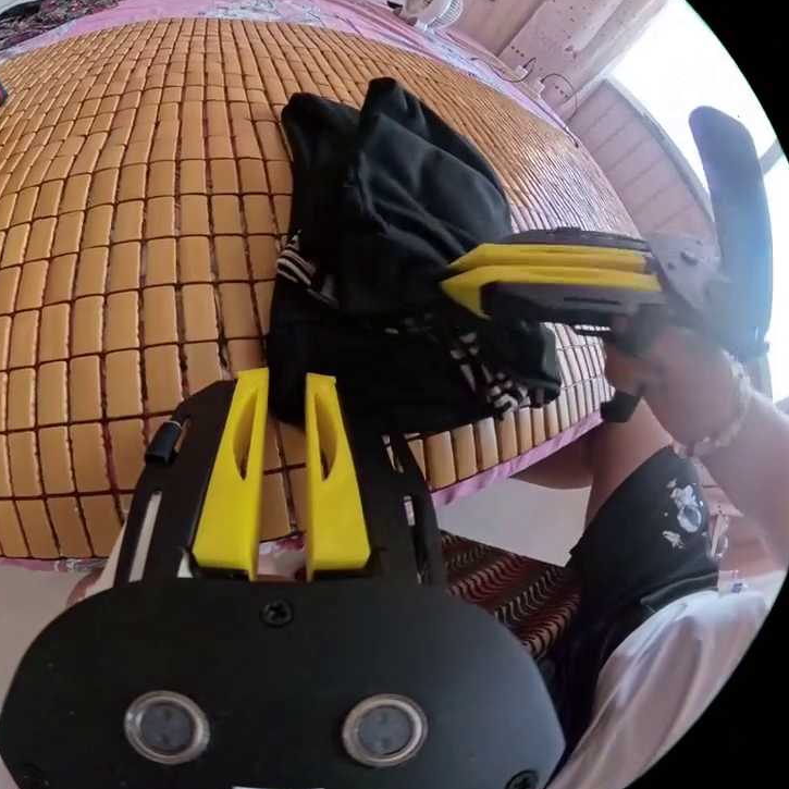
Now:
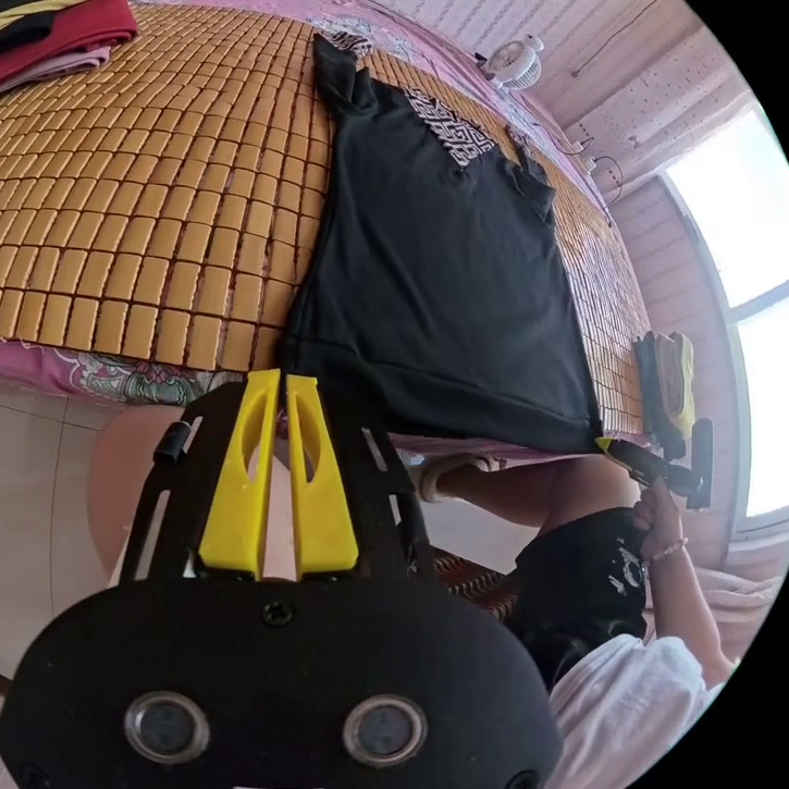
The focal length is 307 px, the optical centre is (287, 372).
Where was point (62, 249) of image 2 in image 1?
out of view
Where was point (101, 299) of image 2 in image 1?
[47, 494]
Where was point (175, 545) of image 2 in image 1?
on the gripper
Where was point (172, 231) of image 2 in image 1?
[92, 374]
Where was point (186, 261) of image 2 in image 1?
[124, 415]
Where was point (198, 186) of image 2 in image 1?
[107, 288]
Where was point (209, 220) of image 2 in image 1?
[134, 339]
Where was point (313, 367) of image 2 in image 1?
hidden
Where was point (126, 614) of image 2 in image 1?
on the gripper
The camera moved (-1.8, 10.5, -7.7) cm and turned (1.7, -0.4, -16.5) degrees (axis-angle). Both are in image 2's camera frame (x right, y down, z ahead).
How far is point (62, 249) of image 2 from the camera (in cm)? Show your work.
Match in image 1: out of view, so can't triangulate
Estimated depth ≈ 23.9 cm
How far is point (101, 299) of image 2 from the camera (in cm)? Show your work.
Match in image 1: (47, 494)
Lens distortion: too large to triangulate
Estimated depth ≈ 24.3 cm
